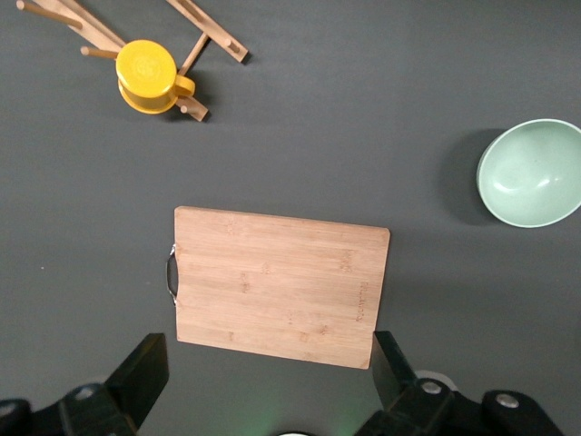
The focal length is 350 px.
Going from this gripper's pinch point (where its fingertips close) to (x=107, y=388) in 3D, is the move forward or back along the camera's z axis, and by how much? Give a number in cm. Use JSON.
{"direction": "back", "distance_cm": 5.3}

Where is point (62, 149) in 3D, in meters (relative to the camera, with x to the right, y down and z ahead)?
(-0.370, -0.116, 0.558)

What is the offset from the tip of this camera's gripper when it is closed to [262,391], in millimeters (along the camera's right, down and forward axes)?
(-44, 240, 457)

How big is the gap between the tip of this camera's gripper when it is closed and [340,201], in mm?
379

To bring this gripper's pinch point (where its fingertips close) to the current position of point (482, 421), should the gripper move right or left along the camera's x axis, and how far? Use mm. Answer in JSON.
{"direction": "right", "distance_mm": 63}

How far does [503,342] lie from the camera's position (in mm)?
544

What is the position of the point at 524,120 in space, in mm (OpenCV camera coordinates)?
(308, -135, 465)

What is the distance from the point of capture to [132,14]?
0.494m

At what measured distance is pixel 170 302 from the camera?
0.601 meters

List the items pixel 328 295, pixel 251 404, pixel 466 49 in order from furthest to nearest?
pixel 251 404, pixel 328 295, pixel 466 49

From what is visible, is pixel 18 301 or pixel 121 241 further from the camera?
pixel 18 301

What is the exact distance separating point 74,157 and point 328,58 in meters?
0.423

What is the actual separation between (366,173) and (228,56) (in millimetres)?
255

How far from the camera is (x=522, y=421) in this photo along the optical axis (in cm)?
8.8

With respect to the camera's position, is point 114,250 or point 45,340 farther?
point 45,340

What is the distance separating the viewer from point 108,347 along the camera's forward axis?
2.104 feet

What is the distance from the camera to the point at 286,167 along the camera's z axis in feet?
1.708

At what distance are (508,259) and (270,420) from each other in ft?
1.596

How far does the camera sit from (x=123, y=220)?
57.5 centimetres

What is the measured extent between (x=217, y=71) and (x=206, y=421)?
61.3 cm

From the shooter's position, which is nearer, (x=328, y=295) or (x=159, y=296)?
(x=328, y=295)

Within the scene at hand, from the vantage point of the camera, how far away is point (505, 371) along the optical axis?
0.555 meters

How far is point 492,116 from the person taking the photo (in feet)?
1.538

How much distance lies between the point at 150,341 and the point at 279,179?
40.3 centimetres

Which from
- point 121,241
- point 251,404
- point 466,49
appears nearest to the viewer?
point 466,49

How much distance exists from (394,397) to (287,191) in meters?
0.428

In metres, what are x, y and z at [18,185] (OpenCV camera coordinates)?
(-0.460, -0.060, 0.583)
